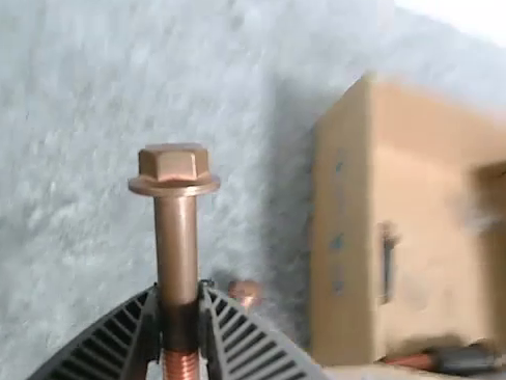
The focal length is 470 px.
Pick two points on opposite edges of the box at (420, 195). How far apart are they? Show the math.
True size ≈ 15.0 cm
Edge pixels: (418, 349), (422, 92)
Size in pixels = √((422 − 418)² + (349 − 92)²) = 257 px
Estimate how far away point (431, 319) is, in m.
0.282
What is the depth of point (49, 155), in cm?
24.6
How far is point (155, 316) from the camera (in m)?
0.118
